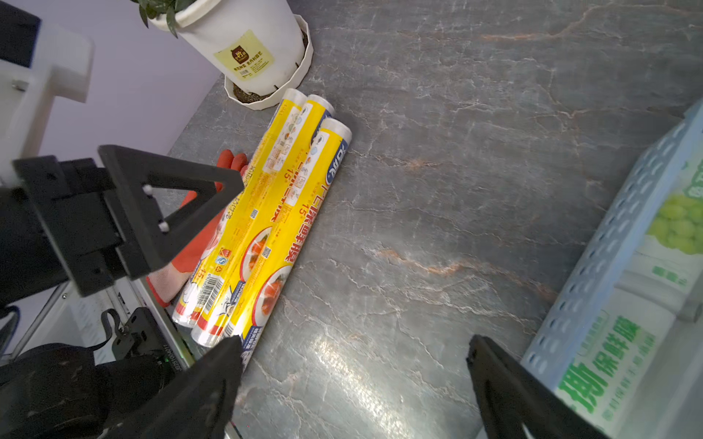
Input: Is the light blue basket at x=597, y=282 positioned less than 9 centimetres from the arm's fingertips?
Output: No.
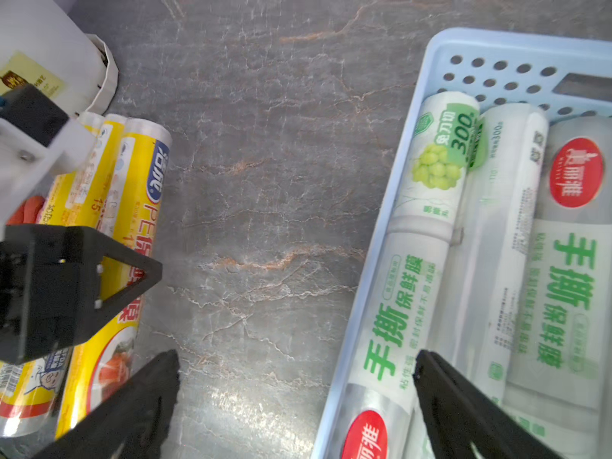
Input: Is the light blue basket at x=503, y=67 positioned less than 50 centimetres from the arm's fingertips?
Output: Yes.
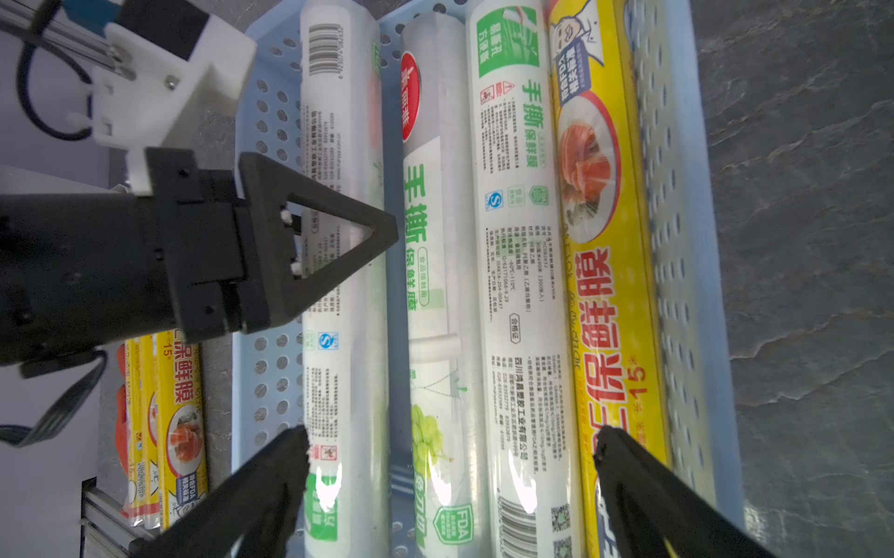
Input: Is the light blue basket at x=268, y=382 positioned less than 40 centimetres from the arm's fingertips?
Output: Yes.
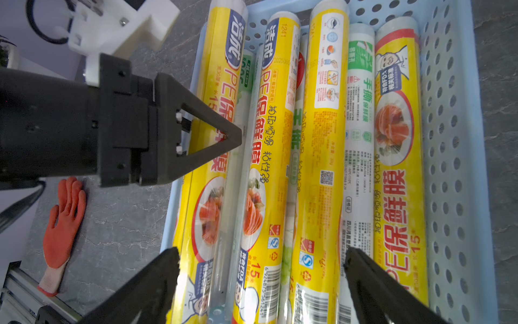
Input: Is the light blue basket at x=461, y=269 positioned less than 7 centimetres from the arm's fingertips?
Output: No.
